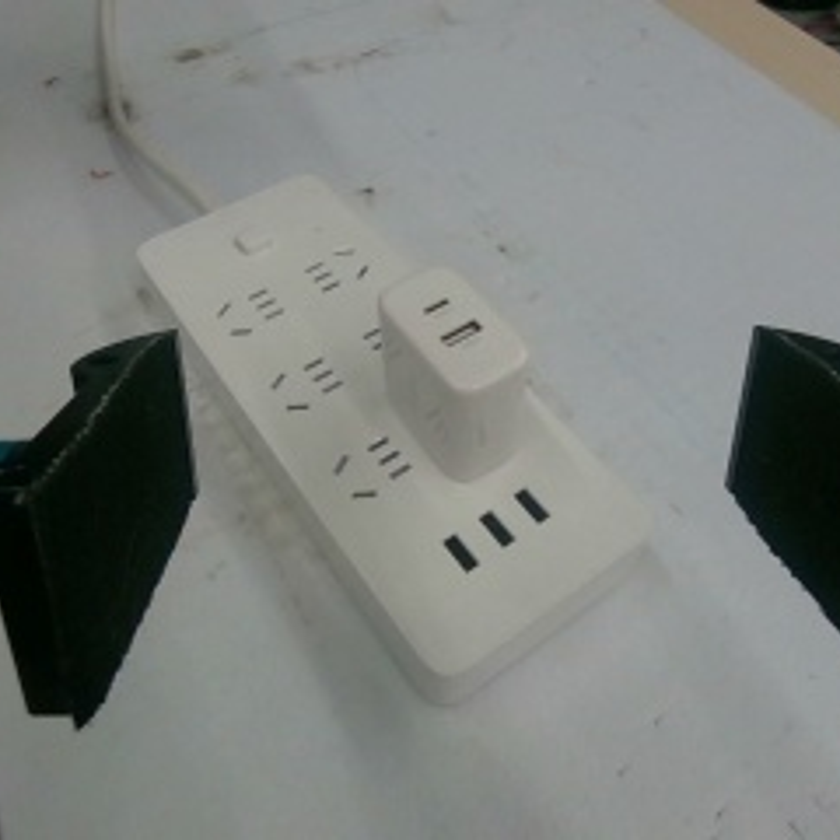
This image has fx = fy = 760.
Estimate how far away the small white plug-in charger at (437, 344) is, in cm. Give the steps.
True size ≈ 6.1 cm
Edges: (398, 286), (509, 452)
Apparent size = √((509 − 398)² + (452 − 286)²) = 200 px
Depth = focal length × true size ÷ apparent size = 760 × 6.1 ÷ 200 = 23.2 cm
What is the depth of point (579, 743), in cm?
22.4
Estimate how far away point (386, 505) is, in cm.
23.8
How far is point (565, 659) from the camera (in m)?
0.239
